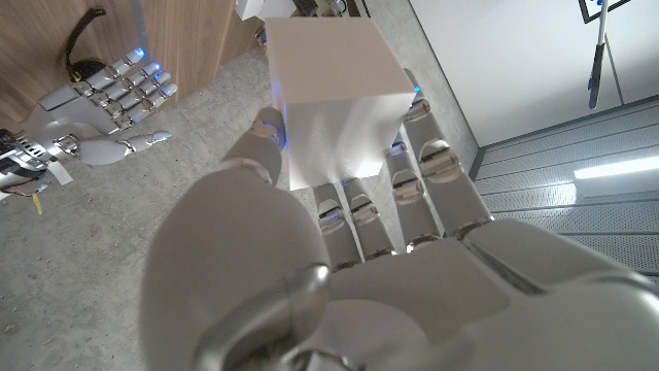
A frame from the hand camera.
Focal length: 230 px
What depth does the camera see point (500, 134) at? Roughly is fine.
215 centimeters
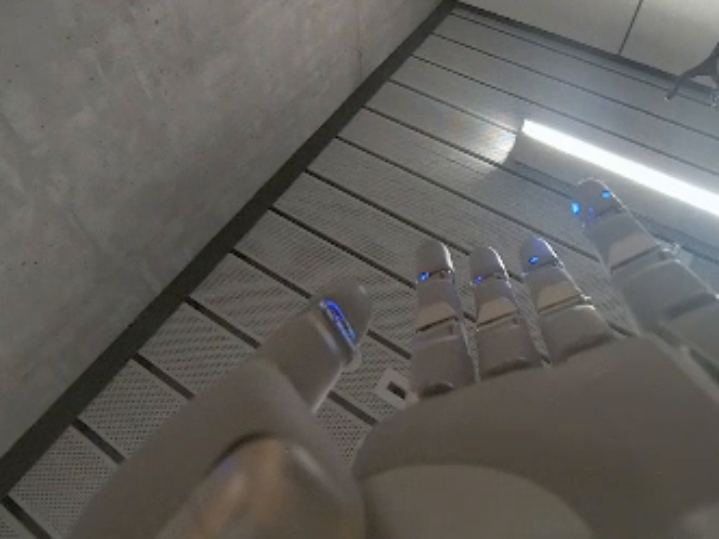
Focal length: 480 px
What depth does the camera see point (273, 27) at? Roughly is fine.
144 centimeters
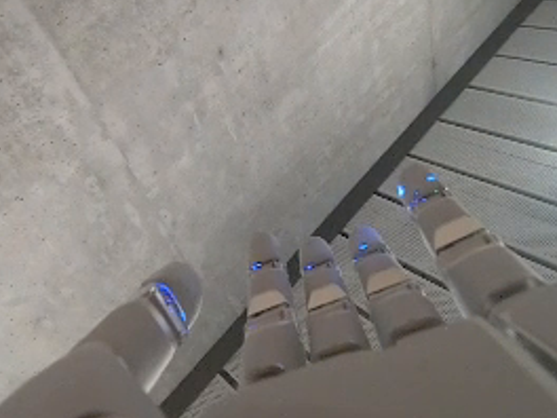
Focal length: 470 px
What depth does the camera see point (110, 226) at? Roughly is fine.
105 centimeters
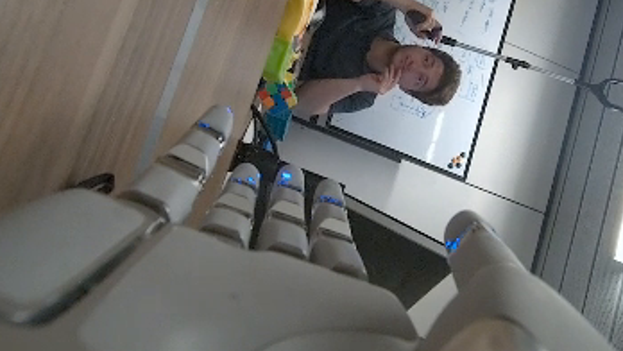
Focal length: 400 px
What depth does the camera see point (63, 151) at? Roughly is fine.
20 centimeters
